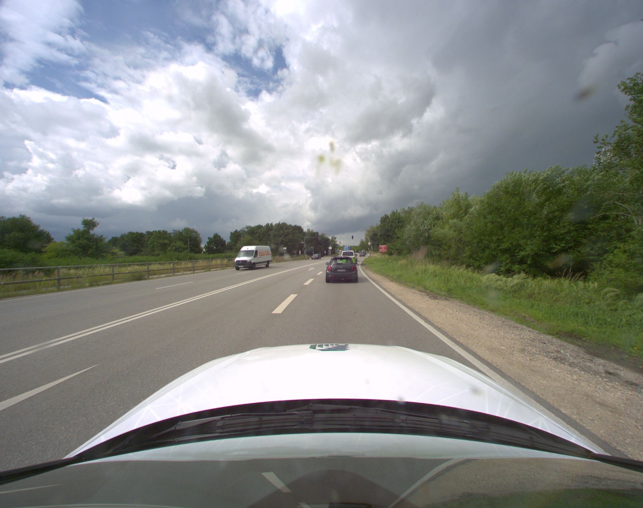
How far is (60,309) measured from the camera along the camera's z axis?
729 centimetres

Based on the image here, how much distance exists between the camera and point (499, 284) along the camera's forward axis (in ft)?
28.8

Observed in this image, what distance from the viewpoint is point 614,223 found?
10691 mm

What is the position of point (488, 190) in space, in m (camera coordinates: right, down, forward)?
(10.23, -3.88, 15.17)

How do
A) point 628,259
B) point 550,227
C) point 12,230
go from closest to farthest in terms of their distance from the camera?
point 628,259 → point 550,227 → point 12,230

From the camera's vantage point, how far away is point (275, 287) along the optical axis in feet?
37.3

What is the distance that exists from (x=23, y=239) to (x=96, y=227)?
19897 mm

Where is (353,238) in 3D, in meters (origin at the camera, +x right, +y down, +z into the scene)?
(7.10, -3.62, 61.57)

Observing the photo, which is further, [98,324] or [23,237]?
[23,237]

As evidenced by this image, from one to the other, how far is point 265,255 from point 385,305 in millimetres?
23890

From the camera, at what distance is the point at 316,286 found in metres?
11.4

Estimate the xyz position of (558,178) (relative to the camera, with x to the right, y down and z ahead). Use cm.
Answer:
(1226, -383, 1270)

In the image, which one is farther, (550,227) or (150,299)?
(550,227)

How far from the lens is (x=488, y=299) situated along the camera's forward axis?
7.71m

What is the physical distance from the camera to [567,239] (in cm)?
1175

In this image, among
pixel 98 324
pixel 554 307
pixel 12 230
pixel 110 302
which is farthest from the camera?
pixel 12 230

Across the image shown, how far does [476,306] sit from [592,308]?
245 centimetres

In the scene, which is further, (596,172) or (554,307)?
(596,172)

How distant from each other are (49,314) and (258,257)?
2026 centimetres

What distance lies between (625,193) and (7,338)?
1625 cm

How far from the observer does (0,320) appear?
6087 millimetres

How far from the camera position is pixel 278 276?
17.2m

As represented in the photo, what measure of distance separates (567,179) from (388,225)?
4290cm
